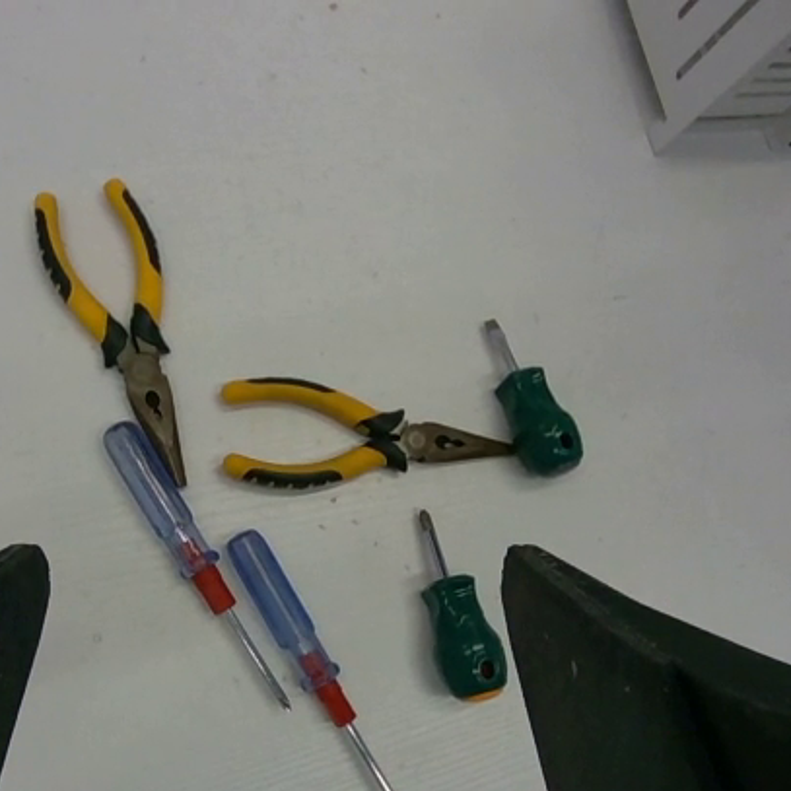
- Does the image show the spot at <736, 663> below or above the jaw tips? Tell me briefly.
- The spot at <736, 663> appears below the jaw tips in the image.
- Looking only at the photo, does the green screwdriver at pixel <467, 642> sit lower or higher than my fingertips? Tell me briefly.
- In the photo, the green screwdriver at pixel <467, 642> appears lower than the fingertips.
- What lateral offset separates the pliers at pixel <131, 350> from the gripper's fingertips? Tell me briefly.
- For the pliers at pixel <131, 350>: 78 mm left.
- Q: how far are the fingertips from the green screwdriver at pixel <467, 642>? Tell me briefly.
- approx 234 mm
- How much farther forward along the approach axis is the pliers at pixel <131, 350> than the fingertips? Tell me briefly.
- Roughly 201 mm.
